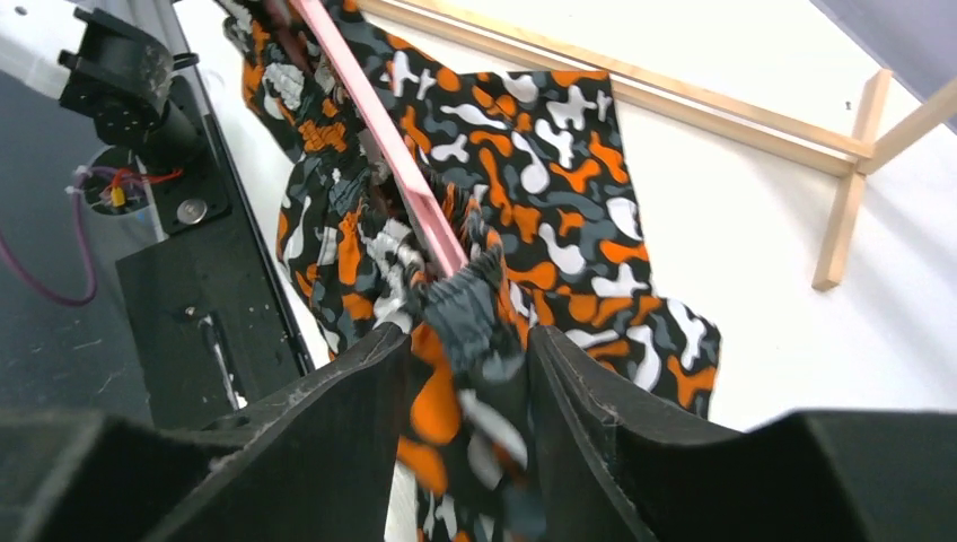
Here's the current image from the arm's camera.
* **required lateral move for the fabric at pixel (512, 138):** right
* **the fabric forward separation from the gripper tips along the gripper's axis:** 330 mm
